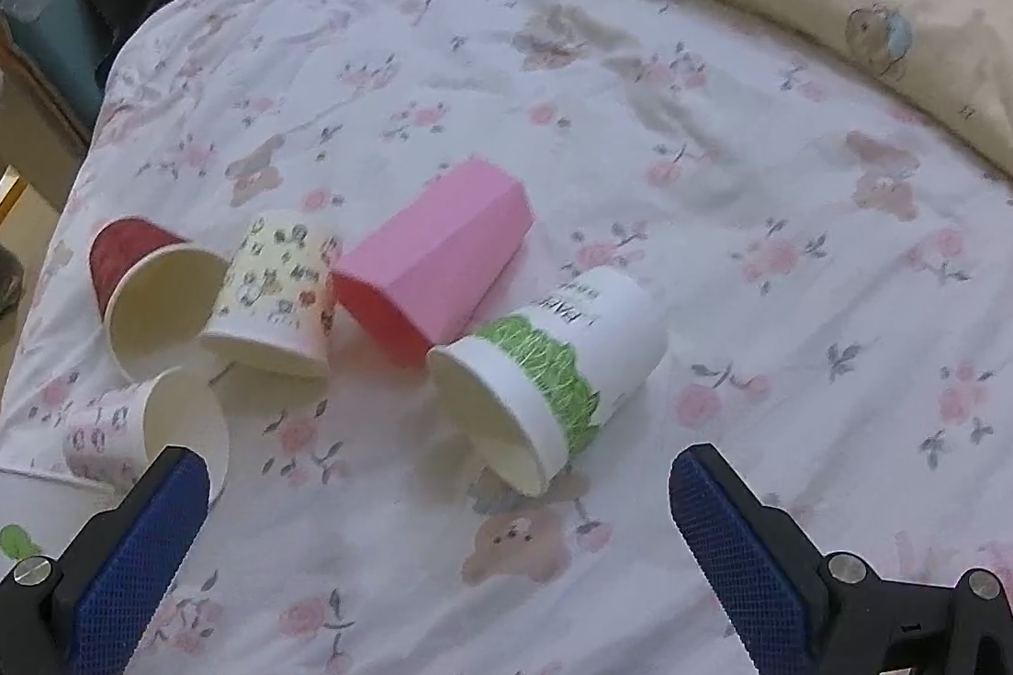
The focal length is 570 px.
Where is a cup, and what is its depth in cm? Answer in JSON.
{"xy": [530, 386], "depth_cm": 19.1}
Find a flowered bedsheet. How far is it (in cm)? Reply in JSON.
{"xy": [407, 659], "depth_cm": 19.8}
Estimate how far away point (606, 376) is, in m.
0.20
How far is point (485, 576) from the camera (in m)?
0.21
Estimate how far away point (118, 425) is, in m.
0.23
